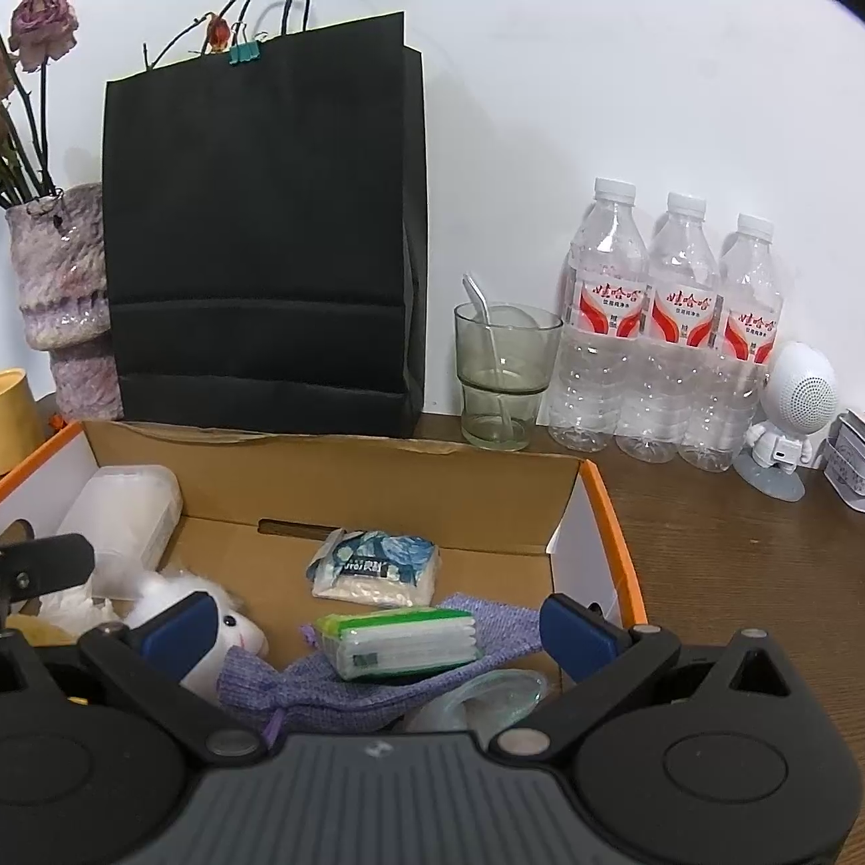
Using a depth slice that isolates whichever of the blue-and-white packet near (375, 565) and the purple knit pouch is nearer, would the slice exclude the purple knit pouch?
Answer: no
If the camera fired its flash, would the green tissue pack catch less of that light than the blue-and-white packet near (375, 565)?
Answer: no
